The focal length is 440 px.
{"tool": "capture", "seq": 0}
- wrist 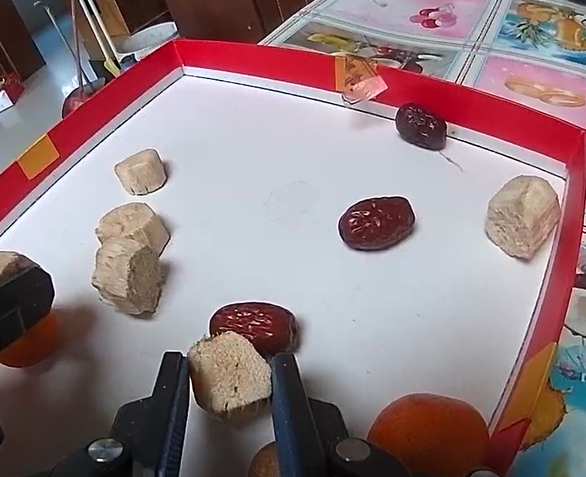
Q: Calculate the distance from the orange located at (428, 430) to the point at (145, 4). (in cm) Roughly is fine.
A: 219
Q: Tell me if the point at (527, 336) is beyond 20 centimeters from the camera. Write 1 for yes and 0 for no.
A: 0
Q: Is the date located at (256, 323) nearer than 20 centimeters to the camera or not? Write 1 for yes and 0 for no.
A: 1
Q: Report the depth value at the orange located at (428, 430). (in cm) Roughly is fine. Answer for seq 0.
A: 10
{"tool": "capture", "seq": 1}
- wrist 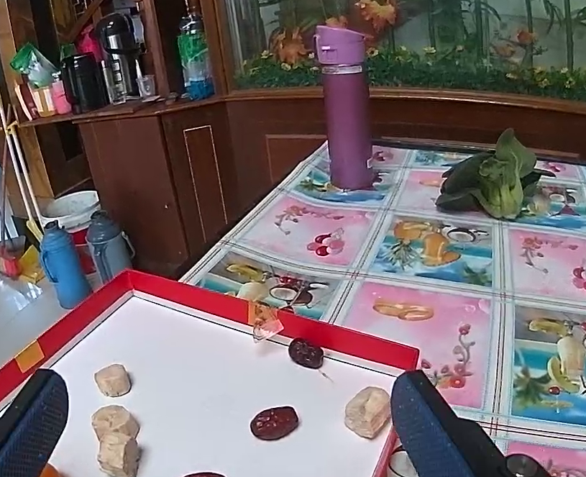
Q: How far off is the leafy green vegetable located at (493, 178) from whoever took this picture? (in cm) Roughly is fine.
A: 47
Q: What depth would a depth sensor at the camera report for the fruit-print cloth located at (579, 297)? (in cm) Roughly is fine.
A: 36
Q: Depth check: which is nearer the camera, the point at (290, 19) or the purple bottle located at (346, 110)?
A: purple bottle located at (346, 110)
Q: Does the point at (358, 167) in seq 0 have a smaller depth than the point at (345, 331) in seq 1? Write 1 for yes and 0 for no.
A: 1
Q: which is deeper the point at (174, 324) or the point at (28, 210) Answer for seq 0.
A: point at (28, 210)
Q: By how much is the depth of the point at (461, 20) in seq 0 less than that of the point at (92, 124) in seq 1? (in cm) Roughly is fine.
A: 123
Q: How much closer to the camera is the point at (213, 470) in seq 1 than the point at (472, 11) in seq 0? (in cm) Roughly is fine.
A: 9
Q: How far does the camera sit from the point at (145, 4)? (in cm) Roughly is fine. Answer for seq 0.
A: 181
